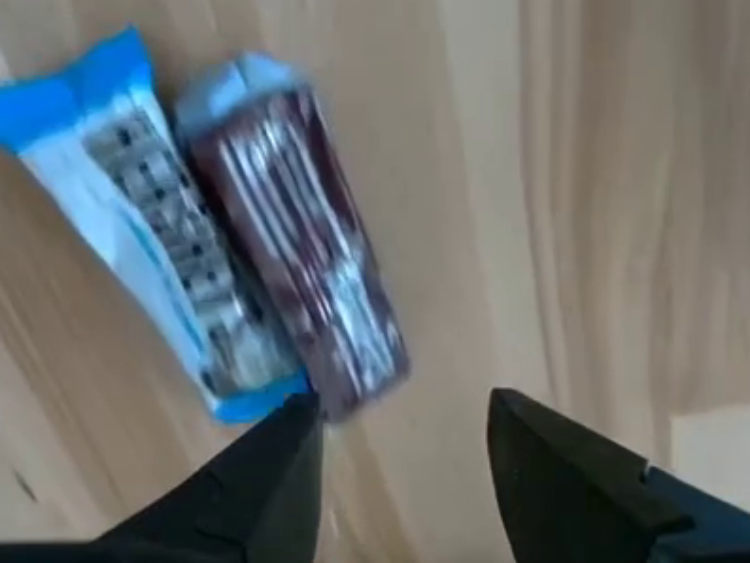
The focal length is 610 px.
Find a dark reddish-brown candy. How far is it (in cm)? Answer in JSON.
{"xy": [305, 235], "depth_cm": 12.8}
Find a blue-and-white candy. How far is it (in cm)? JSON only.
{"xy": [165, 235], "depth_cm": 12.8}
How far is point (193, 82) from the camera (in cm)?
12.5
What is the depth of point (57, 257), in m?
0.145
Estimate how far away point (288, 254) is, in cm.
12.8
